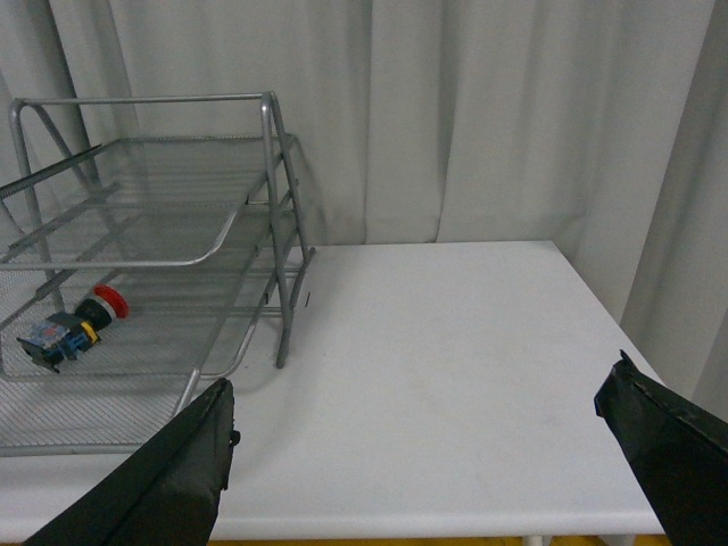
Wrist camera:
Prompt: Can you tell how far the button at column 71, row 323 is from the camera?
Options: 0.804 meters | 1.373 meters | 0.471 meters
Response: 0.471 meters

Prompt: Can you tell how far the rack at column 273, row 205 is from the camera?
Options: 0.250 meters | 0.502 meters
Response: 0.502 meters

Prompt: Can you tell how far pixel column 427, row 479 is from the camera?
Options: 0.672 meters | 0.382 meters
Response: 0.382 meters

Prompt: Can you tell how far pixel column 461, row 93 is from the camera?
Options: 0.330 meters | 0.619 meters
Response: 0.619 meters

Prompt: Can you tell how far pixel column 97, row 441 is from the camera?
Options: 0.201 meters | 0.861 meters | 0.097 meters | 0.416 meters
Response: 0.416 meters

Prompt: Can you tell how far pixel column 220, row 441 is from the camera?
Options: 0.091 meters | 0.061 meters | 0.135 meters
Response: 0.091 meters

